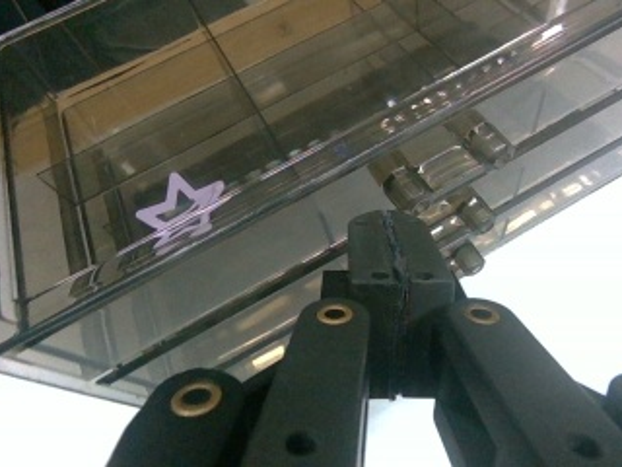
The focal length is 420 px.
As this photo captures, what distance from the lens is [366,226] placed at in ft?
0.320

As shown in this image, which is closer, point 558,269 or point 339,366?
point 339,366

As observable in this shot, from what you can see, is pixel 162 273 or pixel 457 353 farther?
pixel 162 273

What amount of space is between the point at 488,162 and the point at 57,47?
0.171 meters

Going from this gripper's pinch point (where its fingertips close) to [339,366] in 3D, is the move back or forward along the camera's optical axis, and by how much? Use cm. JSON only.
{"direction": "back", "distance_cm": 5.1}

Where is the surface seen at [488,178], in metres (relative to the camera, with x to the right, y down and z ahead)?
(0.058, -0.018, 0.134)

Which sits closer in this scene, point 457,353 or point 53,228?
point 457,353

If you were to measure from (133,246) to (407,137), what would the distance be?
7.0 cm

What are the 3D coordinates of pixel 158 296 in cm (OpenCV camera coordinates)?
(-3.7, 1.6, 10.7)

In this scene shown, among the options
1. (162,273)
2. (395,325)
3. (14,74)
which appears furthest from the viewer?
(14,74)

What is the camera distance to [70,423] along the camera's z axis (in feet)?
0.638

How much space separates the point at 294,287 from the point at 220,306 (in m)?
0.023

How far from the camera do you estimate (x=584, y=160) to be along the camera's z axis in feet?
0.512

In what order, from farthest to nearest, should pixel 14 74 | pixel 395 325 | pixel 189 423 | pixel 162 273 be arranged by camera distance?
pixel 14 74
pixel 162 273
pixel 395 325
pixel 189 423

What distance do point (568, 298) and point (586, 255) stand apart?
0.022 m

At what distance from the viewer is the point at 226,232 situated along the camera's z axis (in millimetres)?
99

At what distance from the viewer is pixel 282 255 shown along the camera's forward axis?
0.117 metres

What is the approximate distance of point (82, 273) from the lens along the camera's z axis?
0.334 feet

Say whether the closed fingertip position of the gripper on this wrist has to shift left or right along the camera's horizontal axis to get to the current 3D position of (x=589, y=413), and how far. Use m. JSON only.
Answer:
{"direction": "right", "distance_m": 0.016}

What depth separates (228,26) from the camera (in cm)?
19.7

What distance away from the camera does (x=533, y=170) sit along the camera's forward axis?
5.63 inches

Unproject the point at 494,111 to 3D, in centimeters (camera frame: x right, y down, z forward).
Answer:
(4.9, -3.3, 10.9)

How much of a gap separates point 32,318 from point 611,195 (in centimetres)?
22.1

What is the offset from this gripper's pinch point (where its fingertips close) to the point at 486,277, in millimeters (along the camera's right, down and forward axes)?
(59, 12, 67)

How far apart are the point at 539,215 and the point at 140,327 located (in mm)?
161

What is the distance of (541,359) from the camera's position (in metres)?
0.060

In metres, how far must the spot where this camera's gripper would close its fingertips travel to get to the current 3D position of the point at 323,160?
0.031
